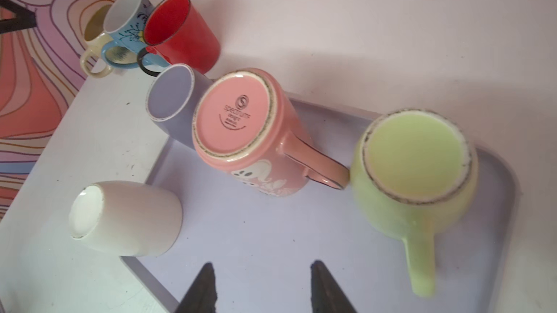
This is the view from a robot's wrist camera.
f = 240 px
**Which sideways direction should the gripper take to stay clear of the purple mug?**
Right.

**Is the lilac tray @ [261, 235] situated within 30 centimetres of the tips of the gripper's fingers, straight-line?**
Yes.

**Tell me whether the purple mug needs to go down or up in the image to reach the lilac tray @ [261, 235].**
Down.

